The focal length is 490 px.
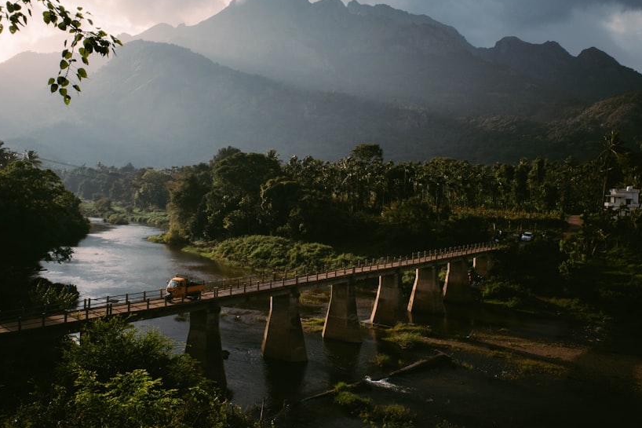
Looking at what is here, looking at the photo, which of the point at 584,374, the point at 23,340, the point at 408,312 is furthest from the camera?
the point at 408,312

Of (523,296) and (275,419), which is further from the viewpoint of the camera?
(523,296)

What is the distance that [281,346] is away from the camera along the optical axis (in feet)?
142

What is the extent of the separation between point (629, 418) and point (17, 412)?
37.7 meters

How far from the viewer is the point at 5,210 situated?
47.3 meters

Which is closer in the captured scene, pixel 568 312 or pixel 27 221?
pixel 27 221

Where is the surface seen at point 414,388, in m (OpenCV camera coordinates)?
(7.34, 13.71, 38.86)

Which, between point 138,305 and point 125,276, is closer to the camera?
point 138,305

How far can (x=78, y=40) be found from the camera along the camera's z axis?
796cm

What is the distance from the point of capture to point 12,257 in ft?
155

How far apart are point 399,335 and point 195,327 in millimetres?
23563

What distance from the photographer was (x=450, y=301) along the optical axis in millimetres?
70849

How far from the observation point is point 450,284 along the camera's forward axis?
7104 cm

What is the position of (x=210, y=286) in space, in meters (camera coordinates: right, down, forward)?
(-14.11, 9.25, 63.22)

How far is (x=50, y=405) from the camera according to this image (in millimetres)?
17827

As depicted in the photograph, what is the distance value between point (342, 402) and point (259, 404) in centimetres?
584

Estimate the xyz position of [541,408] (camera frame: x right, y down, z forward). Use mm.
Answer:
(16109, 14173, 35904)

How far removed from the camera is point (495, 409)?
3525cm

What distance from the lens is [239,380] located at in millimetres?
38535

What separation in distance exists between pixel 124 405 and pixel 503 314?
58094 millimetres

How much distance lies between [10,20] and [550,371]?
47085mm

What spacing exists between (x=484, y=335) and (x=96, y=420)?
47034 millimetres

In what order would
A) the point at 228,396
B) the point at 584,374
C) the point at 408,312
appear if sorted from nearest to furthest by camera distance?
1. the point at 228,396
2. the point at 584,374
3. the point at 408,312
